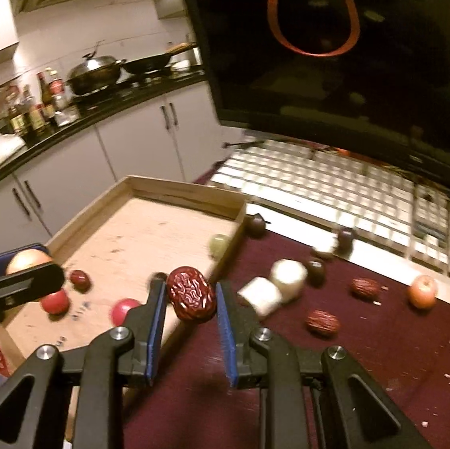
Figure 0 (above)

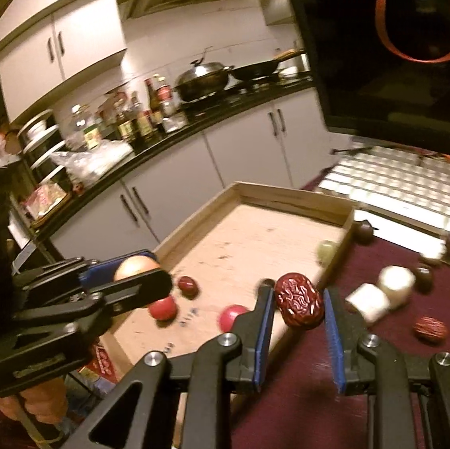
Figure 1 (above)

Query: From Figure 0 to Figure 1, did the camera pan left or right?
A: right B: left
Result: B
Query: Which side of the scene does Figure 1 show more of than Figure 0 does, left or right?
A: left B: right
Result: A
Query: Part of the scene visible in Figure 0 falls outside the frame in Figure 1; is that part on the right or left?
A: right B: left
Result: A
